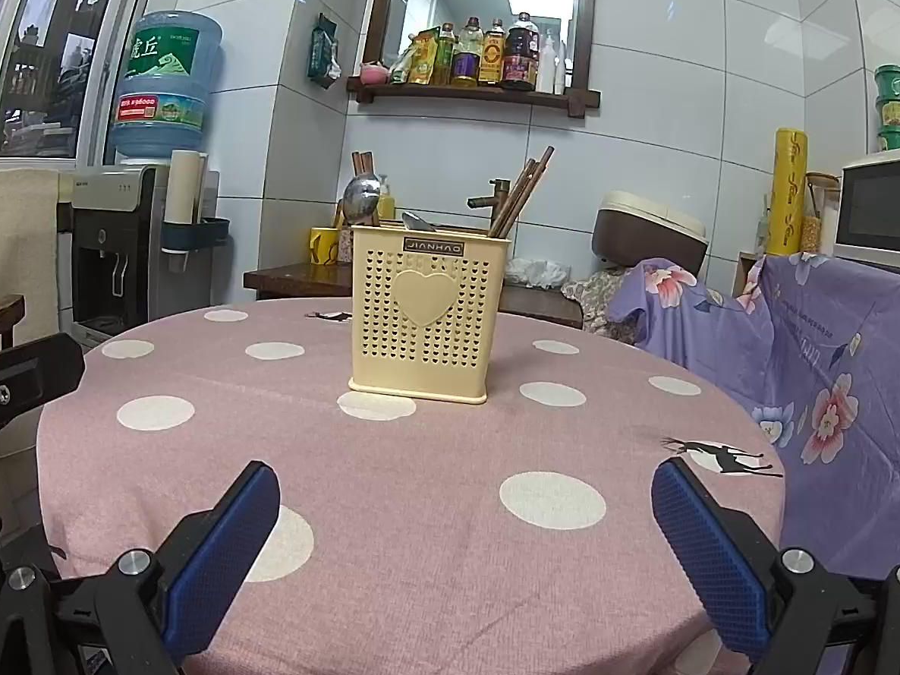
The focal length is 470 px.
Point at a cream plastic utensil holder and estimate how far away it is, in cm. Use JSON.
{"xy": [427, 294], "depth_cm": 41.3}
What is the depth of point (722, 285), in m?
1.269
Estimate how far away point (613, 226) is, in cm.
110.4
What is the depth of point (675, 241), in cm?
104.9
